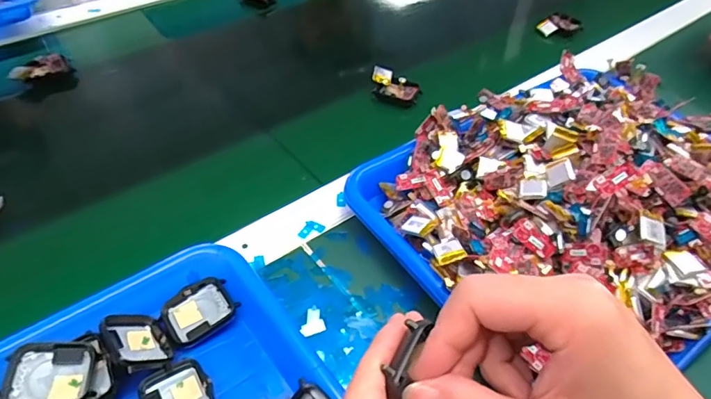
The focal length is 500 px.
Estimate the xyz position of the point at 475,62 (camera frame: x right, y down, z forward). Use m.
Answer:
(0.350, -0.400, 1.453)

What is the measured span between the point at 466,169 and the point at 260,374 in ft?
0.724

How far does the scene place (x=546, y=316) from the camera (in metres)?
0.183

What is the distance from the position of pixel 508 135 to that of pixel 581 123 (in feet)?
0.176

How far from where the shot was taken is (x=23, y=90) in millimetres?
518

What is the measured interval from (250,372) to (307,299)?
6.4cm

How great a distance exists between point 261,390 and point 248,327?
0.140 feet

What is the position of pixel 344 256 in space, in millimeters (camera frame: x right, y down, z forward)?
(-8, 44, 386)

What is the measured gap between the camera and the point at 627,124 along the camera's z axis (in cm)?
39.9

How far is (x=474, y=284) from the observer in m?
0.199

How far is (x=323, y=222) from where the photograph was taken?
40.7cm

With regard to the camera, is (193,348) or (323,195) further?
(323,195)

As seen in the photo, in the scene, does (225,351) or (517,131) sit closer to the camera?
(225,351)

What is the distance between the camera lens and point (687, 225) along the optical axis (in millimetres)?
346

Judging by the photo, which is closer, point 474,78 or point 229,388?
point 229,388

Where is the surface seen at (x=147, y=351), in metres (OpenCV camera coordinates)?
(-0.130, 0.095, 0.313)

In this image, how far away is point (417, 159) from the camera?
412 mm

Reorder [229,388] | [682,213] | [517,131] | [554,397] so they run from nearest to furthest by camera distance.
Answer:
[554,397] < [229,388] < [682,213] < [517,131]

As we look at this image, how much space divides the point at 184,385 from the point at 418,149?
0.245 metres

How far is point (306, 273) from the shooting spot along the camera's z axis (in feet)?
1.222

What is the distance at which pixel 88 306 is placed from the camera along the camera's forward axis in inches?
12.40

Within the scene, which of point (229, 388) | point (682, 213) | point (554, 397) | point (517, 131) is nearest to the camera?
point (554, 397)

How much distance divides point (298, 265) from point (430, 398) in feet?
0.629
